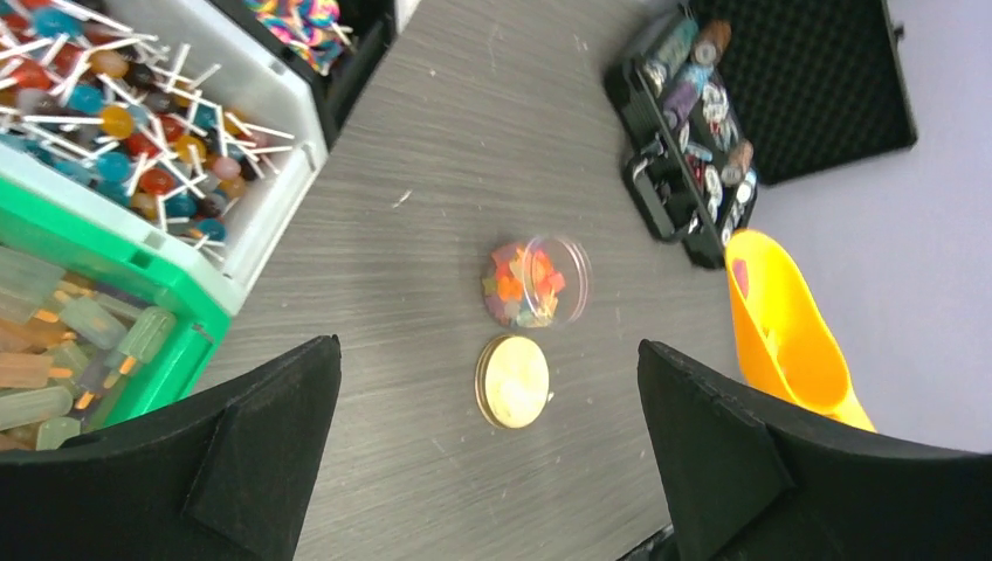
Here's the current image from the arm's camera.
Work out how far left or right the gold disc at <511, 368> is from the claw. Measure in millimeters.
Right: 17 millimeters
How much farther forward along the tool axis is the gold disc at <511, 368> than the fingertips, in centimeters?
14.9 centimeters
